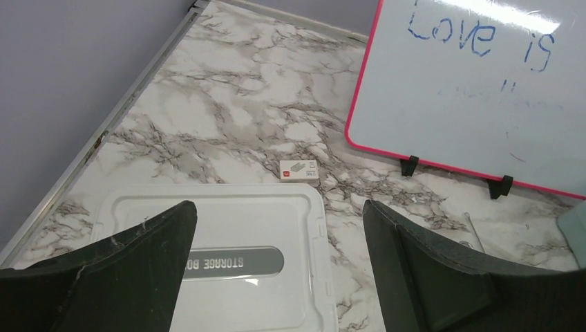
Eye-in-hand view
**Question:** What is the depth value of the white rectangular plastic lid @ (228, 221)? Reply in plain English.
**Answer:** Its depth is about 38.9cm.

**Question:** How big is the depth gap between the surface at (548, 148) and the surface at (157, 274)? Reply in plain English.
**Answer:** About 33.6cm.

**Question:** Depth of the small white card @ (298, 169) from the viewer? Reply in plain English.
**Answer:** The depth is 43.3cm.

**Question:** Please report the distance between the lens and the surface at (342, 218). Reply in plain English.
**Answer:** About 42.4cm from the camera.

**Question:** How far is the surface at (397, 171) from me, looking through this camera? Reply in plain English.
**Answer:** I'd say 47.4cm.

**Question:** Need to know the nearer one: the surface at (50, 270) or the surface at (561, 83). Reply in plain English.
**Answer:** That would be the surface at (50, 270).

**Question:** Estimate the distance from the camera to the surface at (395, 298). Reply in plain English.
**Answer:** Roughly 10.6cm from the viewpoint.

